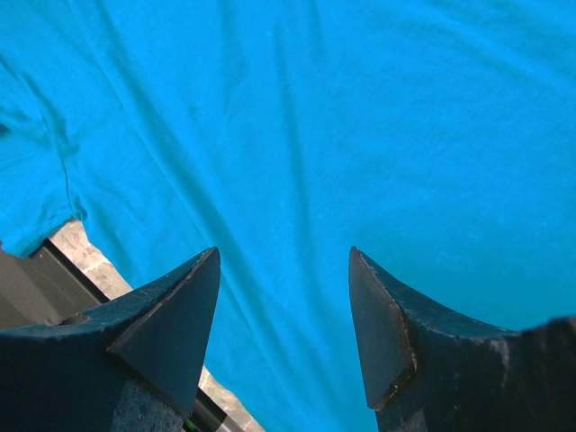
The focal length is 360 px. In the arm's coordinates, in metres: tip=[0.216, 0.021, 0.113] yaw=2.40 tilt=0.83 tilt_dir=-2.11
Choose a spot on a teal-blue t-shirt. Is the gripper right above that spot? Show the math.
Teal-blue t-shirt: at (283, 134)
Going straight down, the gripper lands at: (320, 230)
Gap right in the picture ≈ -0.027 m
Gap up in the picture ≈ 0.068 m
Picture right, in the arm's axes = (cos(yaw), sin(yaw)) = (cos(2.40), sin(2.40)) = (-0.737, 0.675)
Picture up, in the arm's axes = (-sin(yaw), cos(yaw)) = (-0.675, -0.737)
Move = gap right · picture right + gap up · picture up = -0.027 · (-0.737, 0.675) + 0.068 · (-0.675, -0.737) = (-0.026, -0.068) m
Goal = tip + move = (0.216, 0.021) + (-0.026, -0.068) = (0.190, -0.047) m
Distance to move = √((-0.026)² + (-0.068)²) = 0.073 m
Lined up (within 0.02 m)? 0.073 ≥ 0.02, so no
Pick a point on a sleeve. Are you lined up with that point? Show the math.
Sleeve: at (34, 202)
Going straight down, the gripper lands at: (320, 230)
Gap right in the picture ≈ -0.247 m
Gap up in the picture ≈ 0.018 m
Picture right, in the arm's axes = (cos(yaw), sin(yaw)) = (cos(2.40), sin(2.40)) = (-0.737, 0.675)
Picture up, in the arm's axes = (-sin(yaw), cos(yaw)) = (-0.675, -0.737)
Move = gap right · picture right + gap up · picture up = -0.247 · (-0.737, 0.675) + 0.018 · (-0.675, -0.737) = (0.170, -0.180) m
Goal = tip + move = (0.216, 0.021) + (0.170, -0.180) = (0.386, -0.159) m
Distance to move = √(0.170² + (-0.180)²) = 0.248 m
Lined up (within 0.02 m)? 0.248 ≥ 0.02, so no
